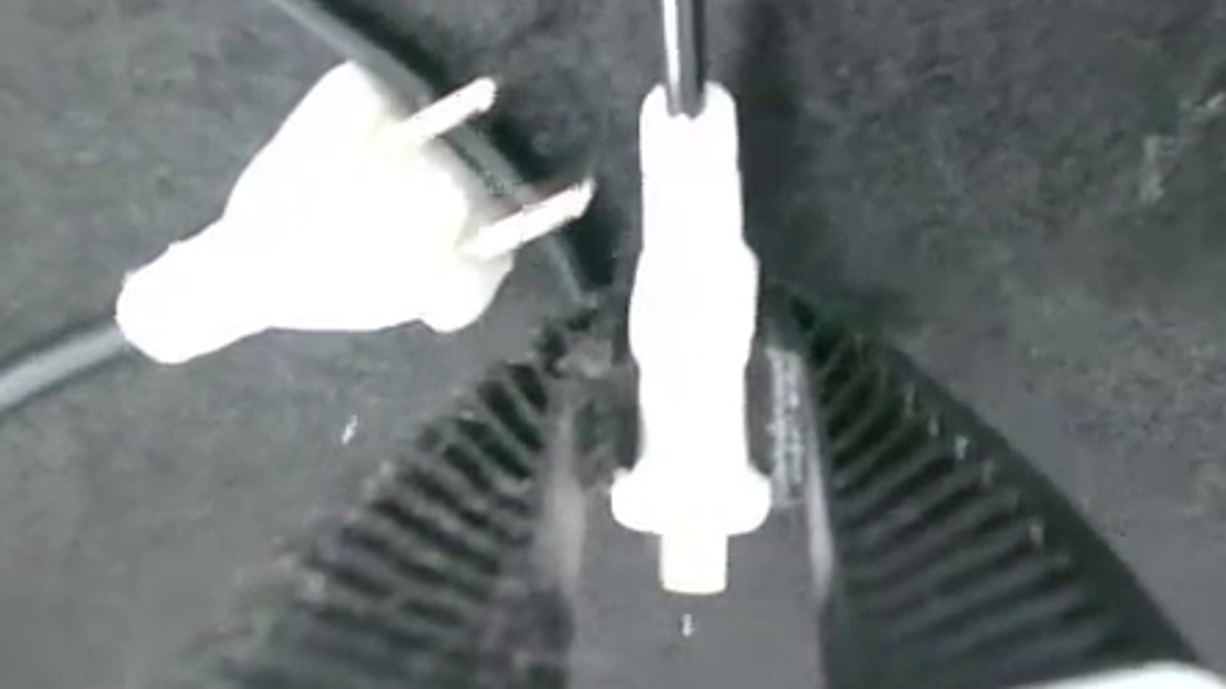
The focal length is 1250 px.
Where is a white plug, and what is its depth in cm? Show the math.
Location: (361, 225)
Edge pixels: (255, 157), (418, 319)
Size in the image = √((418 - 255)² + (319 - 157)²) = 230 px
Physical size ≈ 2.1 cm
Distance from the camera = focal length × physical size / size in the image = 1250 × 2.1 / 230 = 11.4 cm
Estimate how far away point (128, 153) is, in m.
0.12
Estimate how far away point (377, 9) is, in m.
0.11
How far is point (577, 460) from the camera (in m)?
0.11
